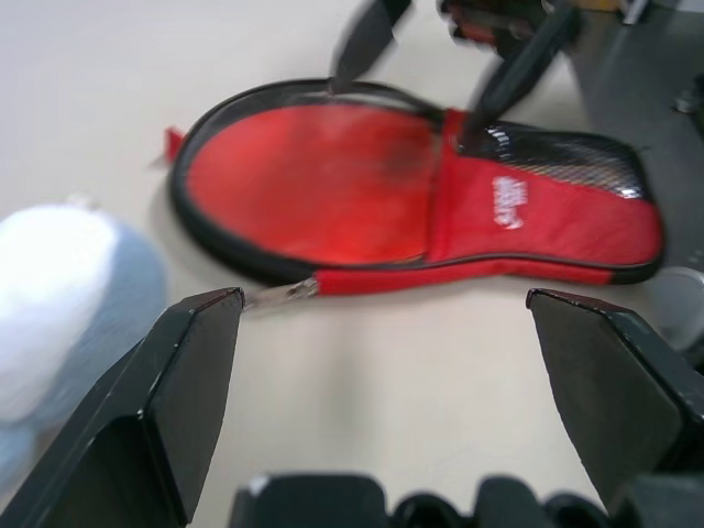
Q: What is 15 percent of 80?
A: 15 percent of 80 is 12.
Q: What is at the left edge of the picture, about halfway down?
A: A blurry, rounded white and light blue object
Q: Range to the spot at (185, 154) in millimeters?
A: The camera is 244 millimeters from the spot at (185, 154).
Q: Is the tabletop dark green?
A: No, it's whitish.
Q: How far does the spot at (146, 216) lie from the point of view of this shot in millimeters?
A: It's roughly 236 millimeters from the lens.
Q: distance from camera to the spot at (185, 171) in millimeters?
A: Depth: 236 millimeters.
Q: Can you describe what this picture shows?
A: A red and black zippered case, shaped like a paddle cover, lies on a pale table, with black gripper parts in the foreground and a soft-looking white and light blue object to the left.
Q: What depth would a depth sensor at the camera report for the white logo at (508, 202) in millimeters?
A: Its depth is about 227 millimeters.
